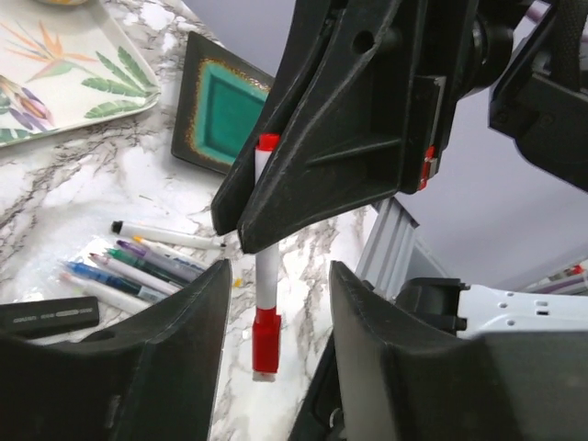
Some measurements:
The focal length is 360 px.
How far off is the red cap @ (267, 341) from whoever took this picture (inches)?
About 5.9 in.
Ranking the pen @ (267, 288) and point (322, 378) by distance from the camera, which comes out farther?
Point (322, 378).
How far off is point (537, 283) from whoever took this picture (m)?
About 0.638 m.
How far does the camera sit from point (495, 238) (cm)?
About 62.1 cm.
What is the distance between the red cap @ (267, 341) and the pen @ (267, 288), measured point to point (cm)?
About 2.4 cm.
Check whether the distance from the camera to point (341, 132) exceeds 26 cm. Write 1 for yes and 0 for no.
0
